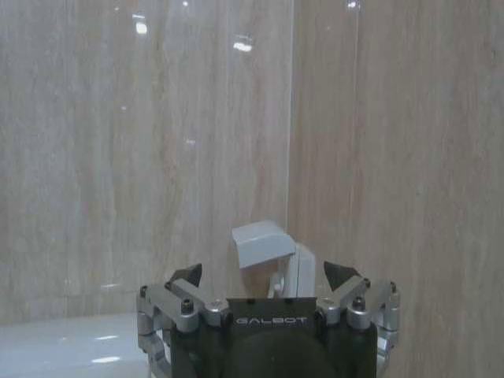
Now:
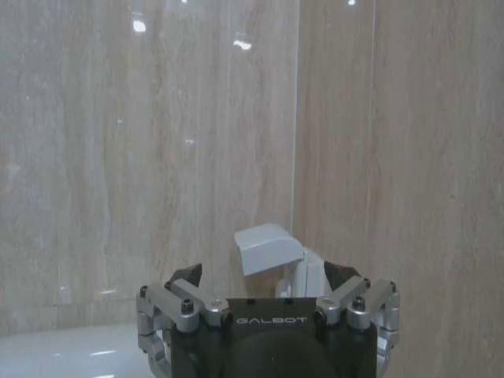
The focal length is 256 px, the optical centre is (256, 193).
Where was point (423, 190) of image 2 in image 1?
[396, 189]
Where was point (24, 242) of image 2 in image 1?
[37, 236]
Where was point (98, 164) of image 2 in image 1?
[105, 165]
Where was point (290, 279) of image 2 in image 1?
[283, 272]
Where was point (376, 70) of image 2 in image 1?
[359, 80]
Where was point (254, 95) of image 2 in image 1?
[250, 101]
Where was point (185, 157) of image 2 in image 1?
[185, 159]
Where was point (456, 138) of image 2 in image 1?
[422, 144]
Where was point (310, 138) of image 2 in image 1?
[302, 140]
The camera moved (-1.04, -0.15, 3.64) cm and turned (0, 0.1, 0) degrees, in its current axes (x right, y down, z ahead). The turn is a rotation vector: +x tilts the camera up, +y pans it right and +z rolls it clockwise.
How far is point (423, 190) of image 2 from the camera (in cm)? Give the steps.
In image 1: (396, 189)
Lens distortion: small
Corrected for the turn = (396, 189) rotated by (0, -0.1, 0) degrees = (395, 189)
Parallax in x = 395 − 423 = -28 px
Pixels from centre = 395 − 256 = 139 px
Depth = (focal length × move right − pixels from centre × move ahead) ÷ parallax = (256 × (-1.04) − 139 × 3.64) ÷ (-28) = (-266.24 − 505.96) ÷ (-28) = -772.2 ÷ (-28) = 27.6 cm
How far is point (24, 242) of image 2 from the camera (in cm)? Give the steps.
In image 1: (37, 236)
Lens distortion: small, but non-square pixels can throw off triangulation
Depth ≈ 41.0 cm
